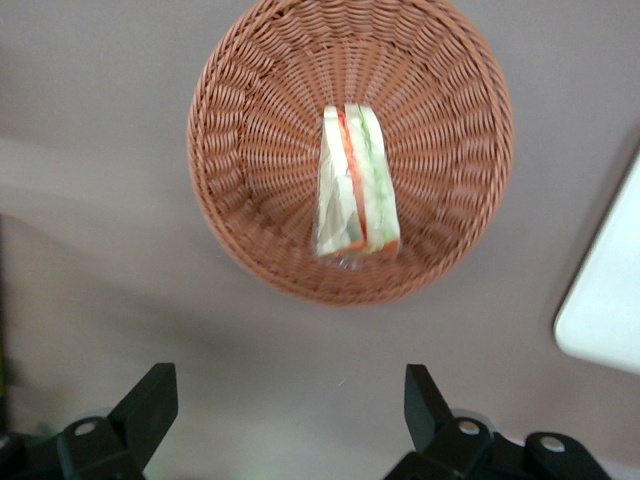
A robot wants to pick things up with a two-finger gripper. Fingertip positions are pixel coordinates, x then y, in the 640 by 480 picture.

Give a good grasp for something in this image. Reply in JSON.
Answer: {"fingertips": [[316, 216], [413, 211]]}

